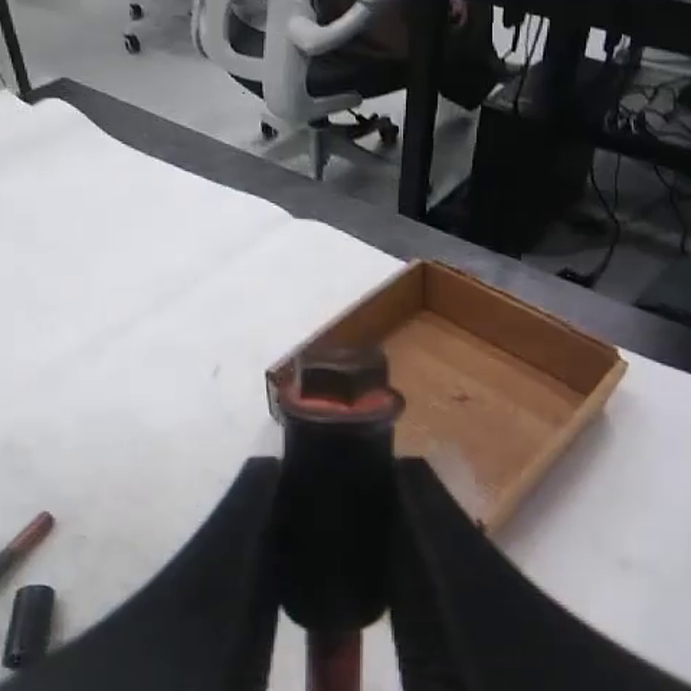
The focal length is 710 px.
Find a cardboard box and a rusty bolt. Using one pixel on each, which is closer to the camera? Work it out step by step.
Cardboard box: at (488, 377), depth ≈ 46.3 cm
Rusty bolt: at (334, 380), depth ≈ 10.6 cm
Compare the depths: 10.6 < 46.3
Answer: rusty bolt
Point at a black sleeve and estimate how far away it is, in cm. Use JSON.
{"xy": [334, 477], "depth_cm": 10.3}
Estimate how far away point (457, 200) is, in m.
1.830
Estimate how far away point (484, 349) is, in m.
0.483
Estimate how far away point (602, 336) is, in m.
0.498
